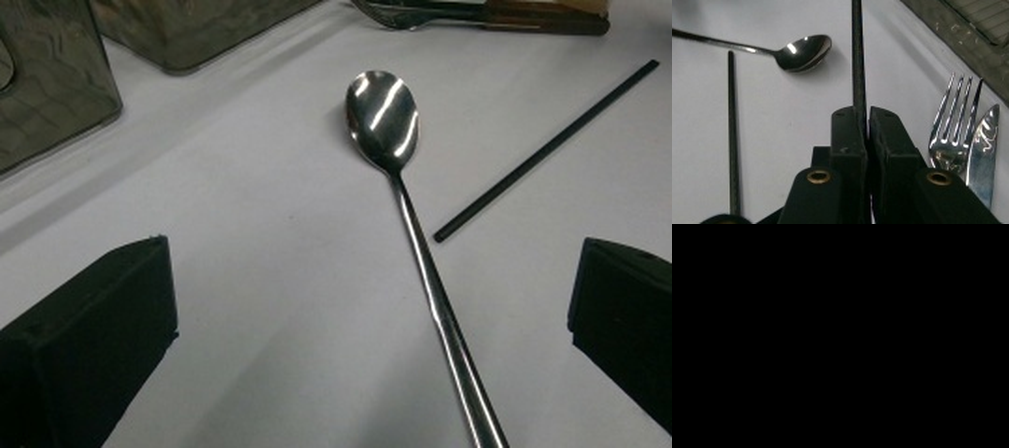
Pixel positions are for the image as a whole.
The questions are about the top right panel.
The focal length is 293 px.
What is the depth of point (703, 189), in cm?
17.9
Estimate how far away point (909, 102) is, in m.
0.196
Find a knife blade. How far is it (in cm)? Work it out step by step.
Pixel: (984, 149)
Endpoints: (970, 155), (995, 157)
Size in the image = sqrt((995 - 970)^2 + (157 - 155)^2) = 25 px
Real size ≈ 1.4 cm
Distance = focal length * real size / size in the image = 293 * 1.4 / 25 = 16.4 cm
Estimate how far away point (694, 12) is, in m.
0.273
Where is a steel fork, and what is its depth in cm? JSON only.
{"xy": [950, 152], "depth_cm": 17.2}
